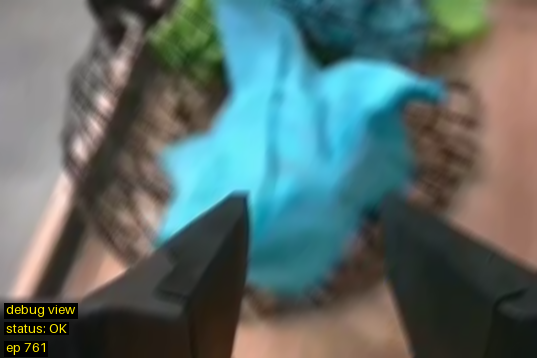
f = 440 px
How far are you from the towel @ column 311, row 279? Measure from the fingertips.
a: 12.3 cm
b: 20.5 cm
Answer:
b: 20.5 cm
